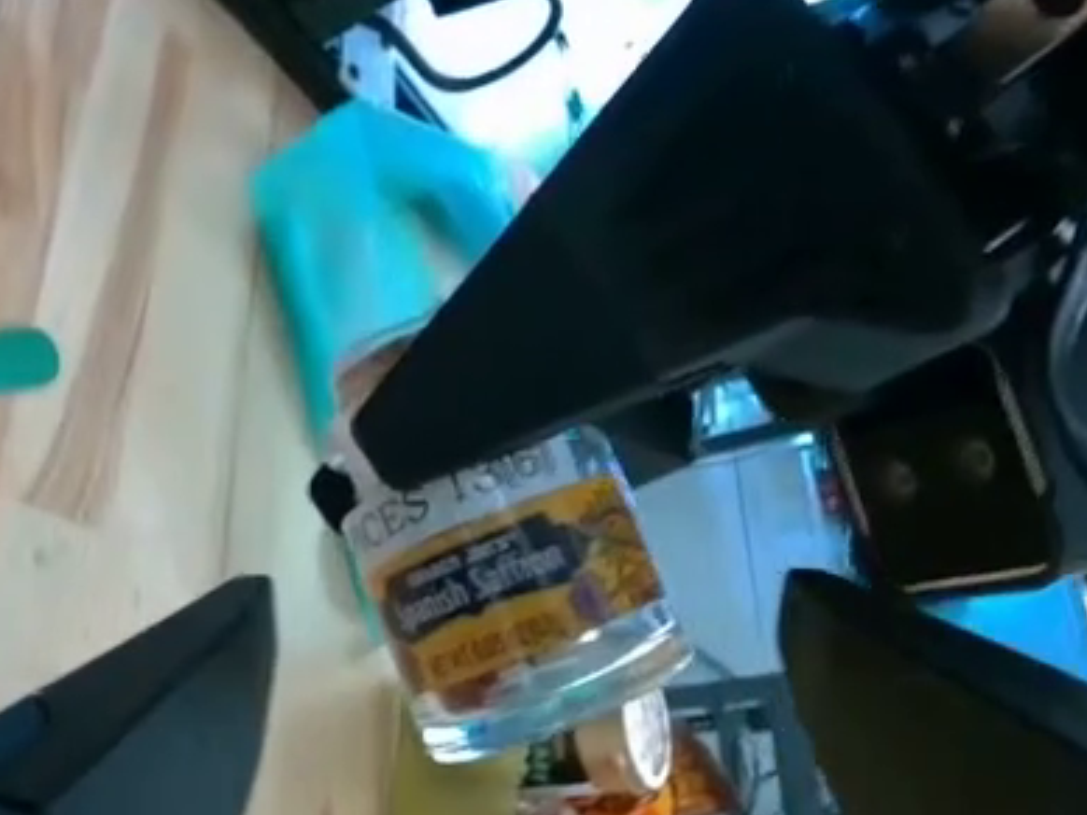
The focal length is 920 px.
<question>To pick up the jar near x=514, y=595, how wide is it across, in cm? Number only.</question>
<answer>3.9</answer>
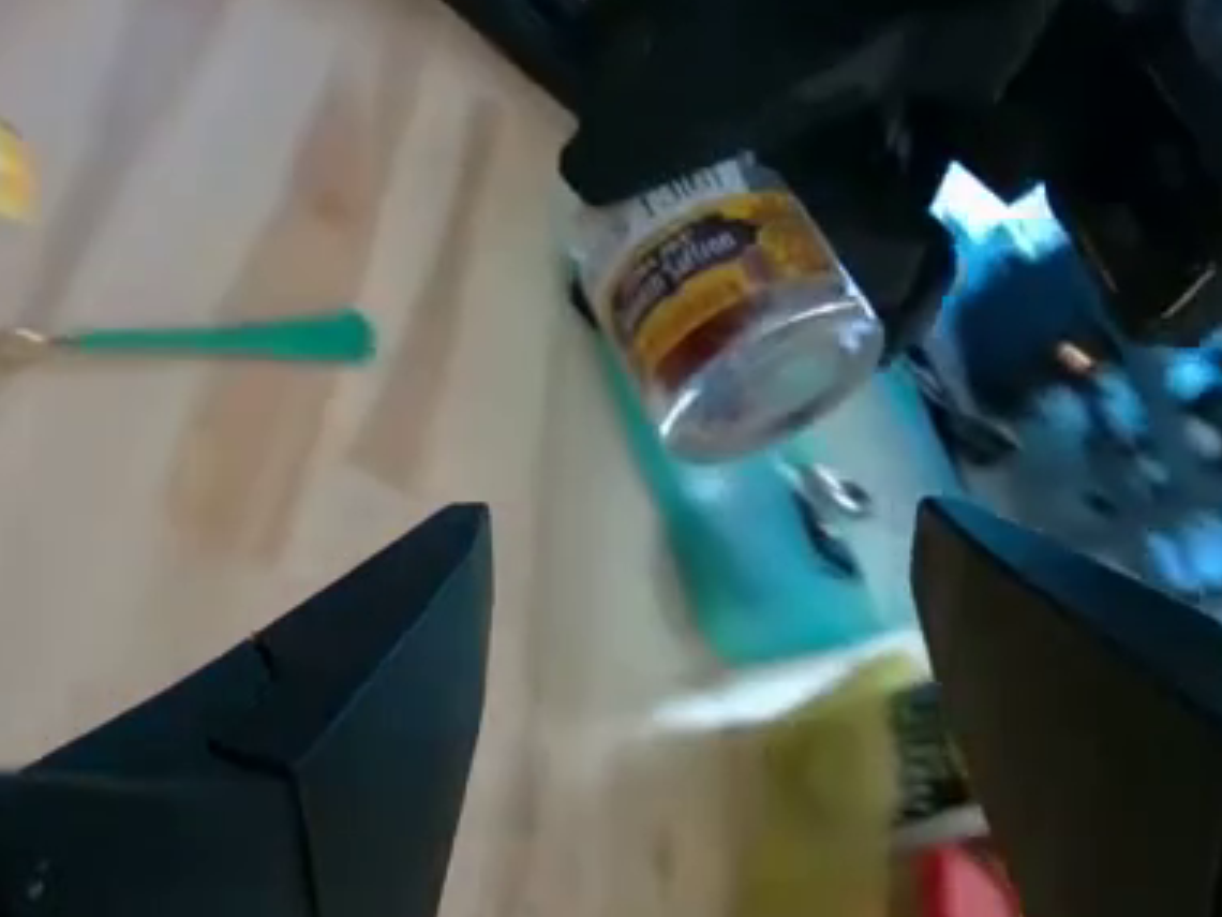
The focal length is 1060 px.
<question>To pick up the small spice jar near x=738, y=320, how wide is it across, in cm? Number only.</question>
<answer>3.9</answer>
